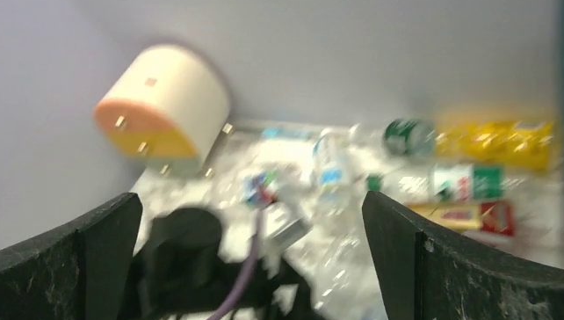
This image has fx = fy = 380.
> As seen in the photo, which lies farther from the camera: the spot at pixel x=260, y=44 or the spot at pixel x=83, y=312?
The spot at pixel x=260, y=44
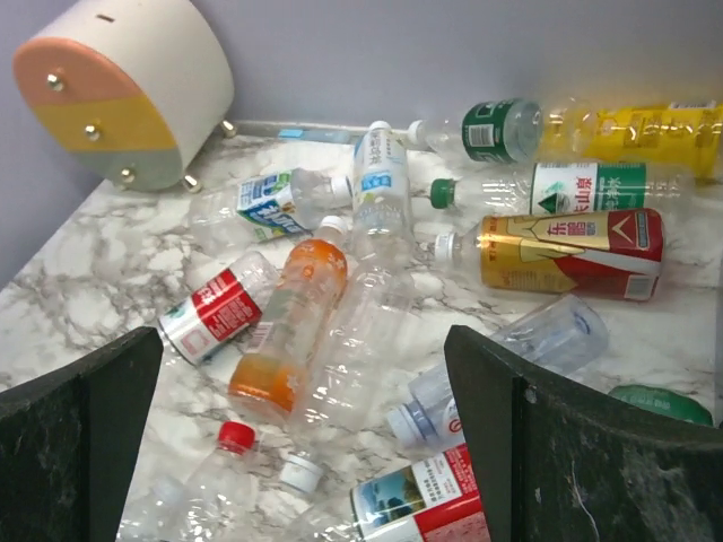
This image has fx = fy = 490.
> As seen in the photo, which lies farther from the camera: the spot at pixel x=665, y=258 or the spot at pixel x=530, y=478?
The spot at pixel x=665, y=258
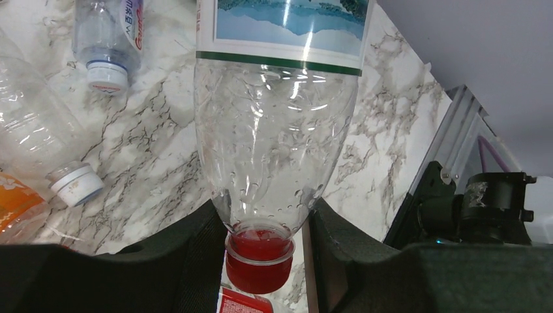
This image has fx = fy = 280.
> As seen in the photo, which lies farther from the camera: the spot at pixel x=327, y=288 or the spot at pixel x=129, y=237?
The spot at pixel x=129, y=237
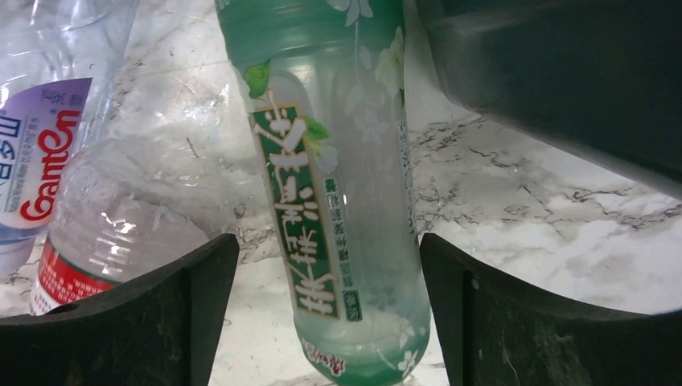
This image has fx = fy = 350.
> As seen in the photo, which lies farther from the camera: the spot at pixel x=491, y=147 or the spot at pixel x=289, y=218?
The spot at pixel x=491, y=147
